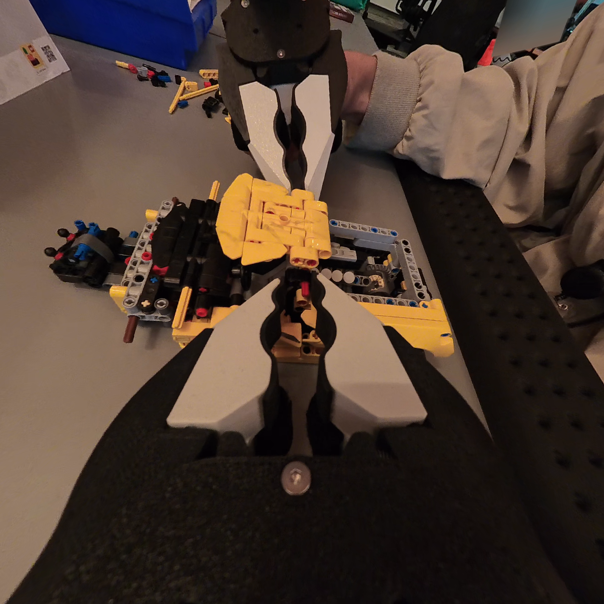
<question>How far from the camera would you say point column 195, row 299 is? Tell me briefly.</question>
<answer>About 14.1 cm.</answer>
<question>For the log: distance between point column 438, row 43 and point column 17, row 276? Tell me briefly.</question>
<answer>Estimated: 151.2 cm.</answer>
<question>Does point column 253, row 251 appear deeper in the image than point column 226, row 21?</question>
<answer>no</answer>
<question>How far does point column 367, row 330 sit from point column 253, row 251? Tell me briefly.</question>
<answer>Looks like 6.9 cm.</answer>
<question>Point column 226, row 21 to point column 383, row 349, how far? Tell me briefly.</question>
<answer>Around 23.9 cm, point to point.</answer>
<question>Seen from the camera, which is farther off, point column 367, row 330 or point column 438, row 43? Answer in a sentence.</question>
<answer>It's point column 438, row 43.</answer>
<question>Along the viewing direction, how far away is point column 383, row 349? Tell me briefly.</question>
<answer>8.6 cm or so.</answer>
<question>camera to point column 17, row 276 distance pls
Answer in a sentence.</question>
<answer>It's roughly 15.9 cm from the lens.</answer>
